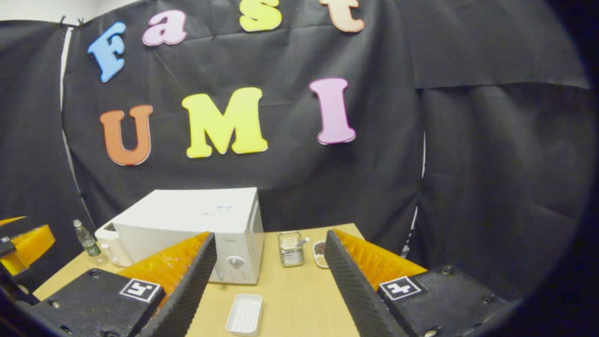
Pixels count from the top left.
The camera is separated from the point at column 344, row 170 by 95.6cm.
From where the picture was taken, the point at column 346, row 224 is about 90.1cm away.
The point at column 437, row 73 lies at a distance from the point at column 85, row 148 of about 170.5cm.
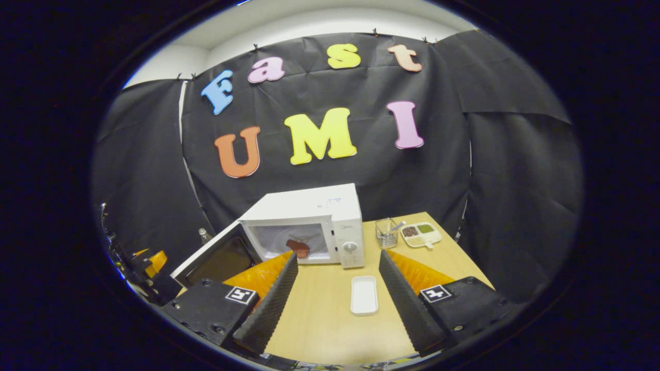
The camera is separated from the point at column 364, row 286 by 40.9cm.
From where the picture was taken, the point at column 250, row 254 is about 49.6cm away.
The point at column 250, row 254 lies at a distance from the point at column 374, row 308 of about 45.4cm.
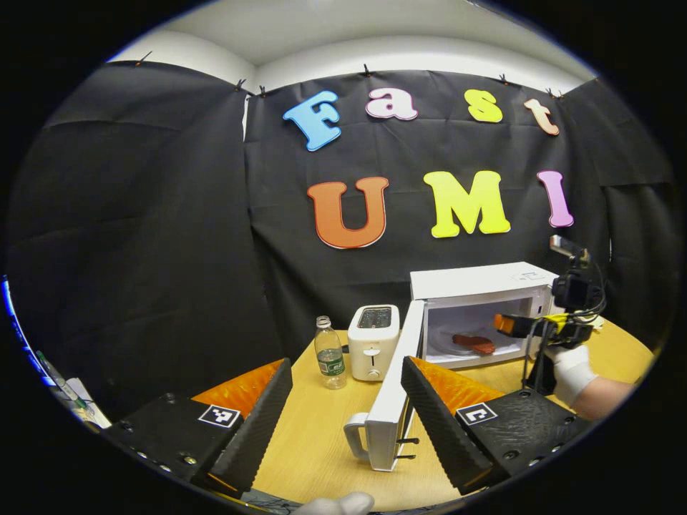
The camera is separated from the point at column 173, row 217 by 63.7cm.
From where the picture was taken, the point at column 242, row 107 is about 81.4cm away.
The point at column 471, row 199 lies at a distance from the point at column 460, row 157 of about 21.7cm.
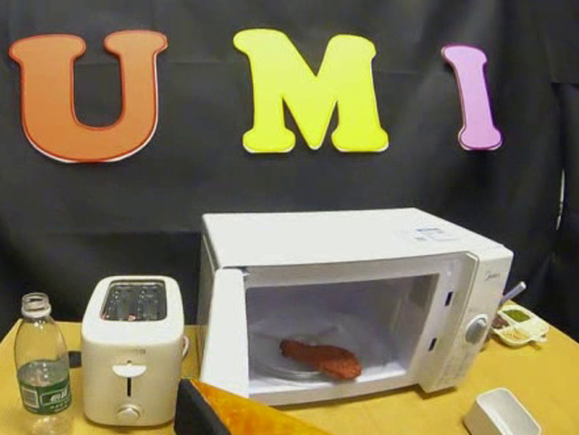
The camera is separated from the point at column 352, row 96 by 96.4cm.
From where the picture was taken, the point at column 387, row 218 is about 72.4cm away.
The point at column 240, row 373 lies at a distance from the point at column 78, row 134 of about 69.0cm.
